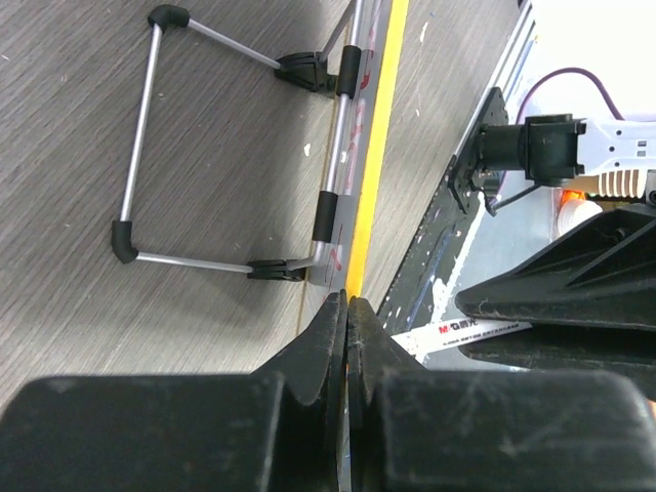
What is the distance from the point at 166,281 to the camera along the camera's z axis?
0.968 feet

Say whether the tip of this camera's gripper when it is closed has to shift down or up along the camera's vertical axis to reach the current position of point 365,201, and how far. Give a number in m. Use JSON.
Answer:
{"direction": "up", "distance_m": 0.034}

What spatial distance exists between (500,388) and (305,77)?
13.60 inches

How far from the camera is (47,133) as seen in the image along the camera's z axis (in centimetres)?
23.7

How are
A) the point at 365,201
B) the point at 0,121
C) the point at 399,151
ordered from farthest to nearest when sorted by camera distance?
the point at 399,151 → the point at 0,121 → the point at 365,201

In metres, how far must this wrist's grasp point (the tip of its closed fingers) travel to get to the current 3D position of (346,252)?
0.021

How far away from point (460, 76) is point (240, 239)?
0.398m

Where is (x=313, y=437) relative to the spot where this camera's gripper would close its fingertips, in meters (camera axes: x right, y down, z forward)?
(-0.008, 0.004, -0.097)

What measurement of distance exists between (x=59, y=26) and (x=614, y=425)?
29.0cm

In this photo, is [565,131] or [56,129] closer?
[56,129]

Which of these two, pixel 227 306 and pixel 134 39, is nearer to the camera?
pixel 134 39

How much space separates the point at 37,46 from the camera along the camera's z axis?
0.758 feet

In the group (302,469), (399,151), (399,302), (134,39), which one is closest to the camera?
(302,469)

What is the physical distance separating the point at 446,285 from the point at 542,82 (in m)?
0.482

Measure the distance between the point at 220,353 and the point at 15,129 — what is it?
18.9cm

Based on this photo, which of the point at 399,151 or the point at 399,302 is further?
the point at 399,302

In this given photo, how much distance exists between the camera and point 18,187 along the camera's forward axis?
23.1 centimetres

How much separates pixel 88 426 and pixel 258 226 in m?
0.317

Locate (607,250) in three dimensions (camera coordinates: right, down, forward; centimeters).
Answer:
(11.4, 0.2, 17.4)

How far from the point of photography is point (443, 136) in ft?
1.809

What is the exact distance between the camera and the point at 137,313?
28.3cm

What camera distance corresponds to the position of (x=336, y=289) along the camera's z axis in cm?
17.1

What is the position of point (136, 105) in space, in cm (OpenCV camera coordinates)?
(-11.3, -8.4, 27.0)

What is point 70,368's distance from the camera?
0.843 feet

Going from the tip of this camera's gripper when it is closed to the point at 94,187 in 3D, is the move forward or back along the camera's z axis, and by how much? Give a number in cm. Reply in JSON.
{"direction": "forward", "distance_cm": 10.8}

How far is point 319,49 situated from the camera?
1.234 ft

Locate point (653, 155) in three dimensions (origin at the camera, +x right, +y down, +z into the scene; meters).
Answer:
(0.348, -0.097, 0.452)
